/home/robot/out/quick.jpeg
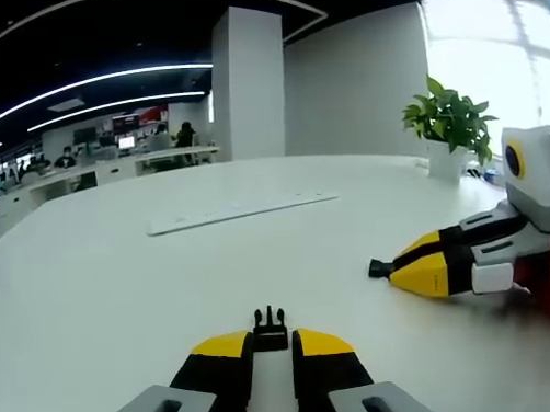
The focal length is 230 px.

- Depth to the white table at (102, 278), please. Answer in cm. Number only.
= 16.9
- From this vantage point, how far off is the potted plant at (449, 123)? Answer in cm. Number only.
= 56.5
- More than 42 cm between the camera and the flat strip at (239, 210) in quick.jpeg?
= no
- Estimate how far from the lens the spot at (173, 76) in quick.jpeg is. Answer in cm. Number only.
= 427.2
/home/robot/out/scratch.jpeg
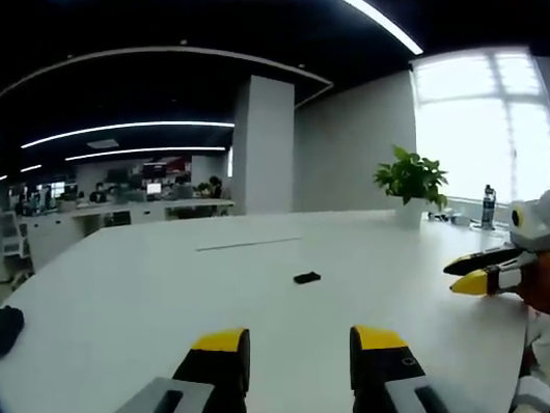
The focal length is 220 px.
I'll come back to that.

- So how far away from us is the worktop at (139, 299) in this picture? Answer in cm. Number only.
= 22.5
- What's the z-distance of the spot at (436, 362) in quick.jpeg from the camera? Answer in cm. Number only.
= 8.6
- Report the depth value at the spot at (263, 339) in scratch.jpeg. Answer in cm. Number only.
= 17.1
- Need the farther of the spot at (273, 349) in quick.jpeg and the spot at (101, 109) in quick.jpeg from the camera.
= spot at (101, 109) in quick.jpeg
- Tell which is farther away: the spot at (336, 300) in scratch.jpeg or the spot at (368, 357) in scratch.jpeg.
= spot at (336, 300) in scratch.jpeg
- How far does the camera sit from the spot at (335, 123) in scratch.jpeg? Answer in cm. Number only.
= 330.2
